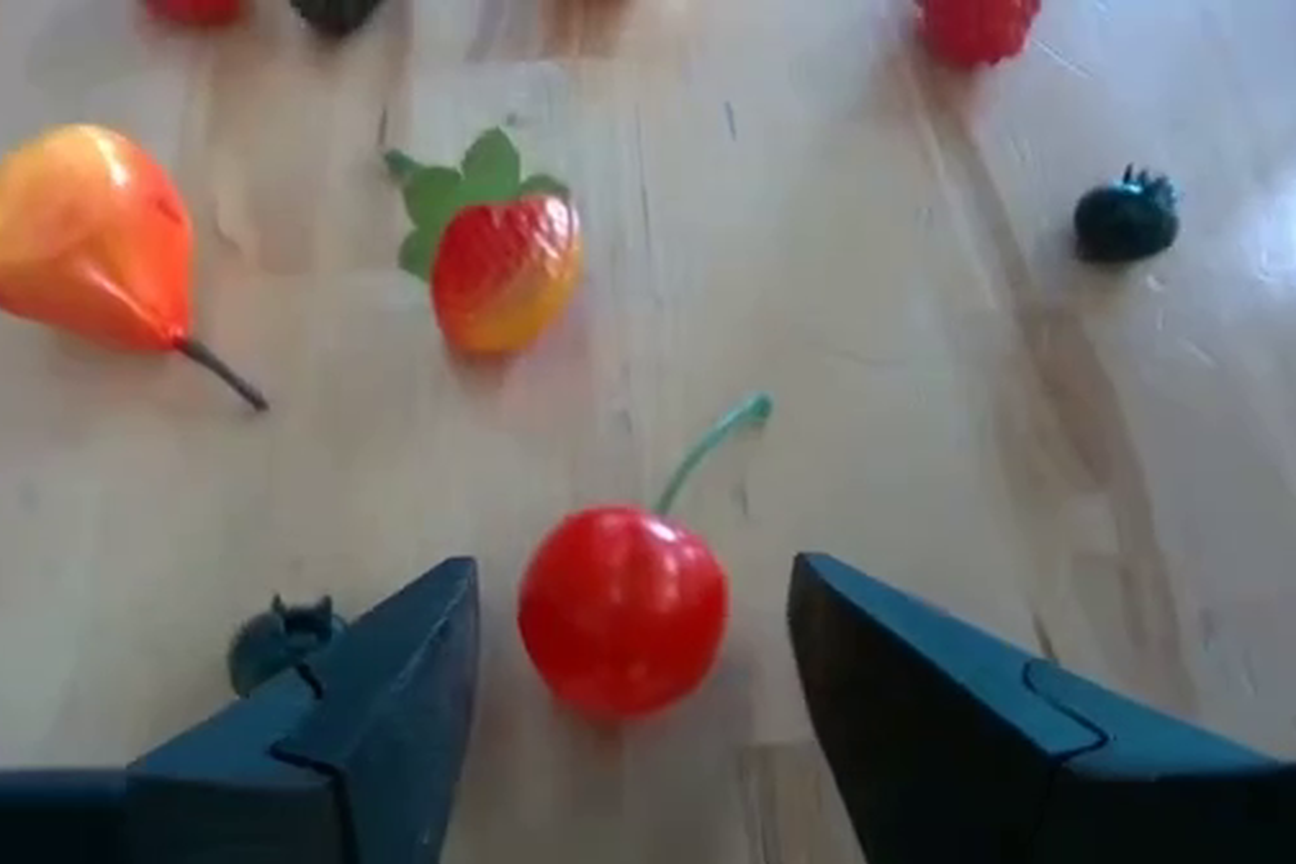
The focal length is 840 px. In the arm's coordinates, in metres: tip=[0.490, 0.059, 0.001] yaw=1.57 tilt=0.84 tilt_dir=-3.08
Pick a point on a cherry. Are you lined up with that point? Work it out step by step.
Cherry: pixel (623, 610)
Where the gripper would land if lowered straight down: (652, 600)
Gap right in the picture: about -0.004 m
Gap up in the picture: about -0.005 m
Picture right, in the arm's axes = (cos(yaw), sin(yaw)) = (cos(1.57), sin(1.57)) = (0.001, 1.000)
Picture up, in the arm's axes = (-sin(yaw), cos(yaw)) = (-1.000, 0.001)
Move = gap right * picture right + gap up * picture up = -0.004 * (0.001, 1.000) + (-0.005) * (-1.000, 0.001) = (0.005, -0.004) m
New position = tip + move = (0.490, 0.059) + (0.005, -0.004) = (0.495, 0.055) m
Distance to move = sqrt(0.005^2 + (-0.004)^2) = 0.006 m
Lined up (within 0.02 m)? 0.006 < 0.02, so yes
